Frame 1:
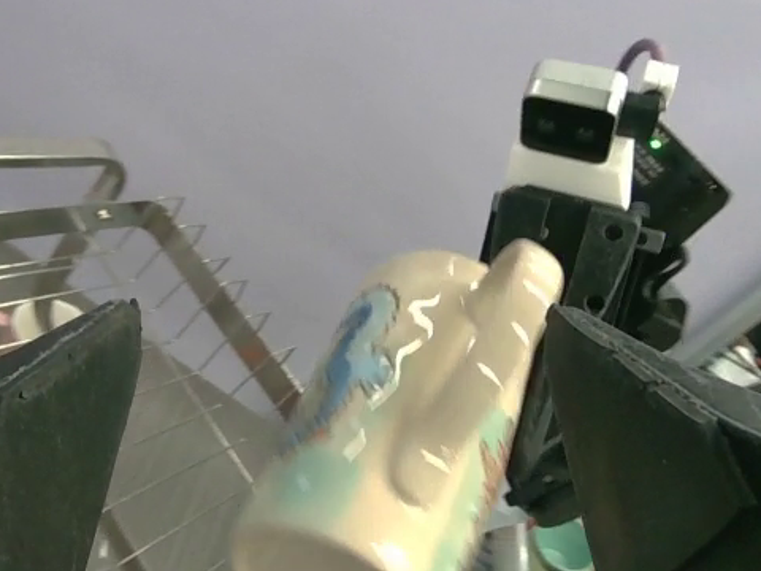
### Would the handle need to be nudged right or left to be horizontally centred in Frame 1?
Left

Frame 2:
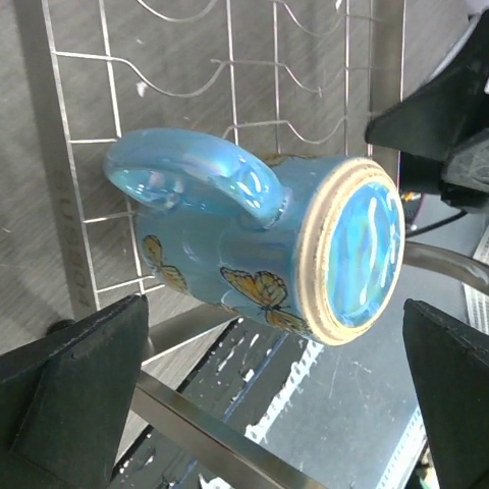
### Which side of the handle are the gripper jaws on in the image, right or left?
Right

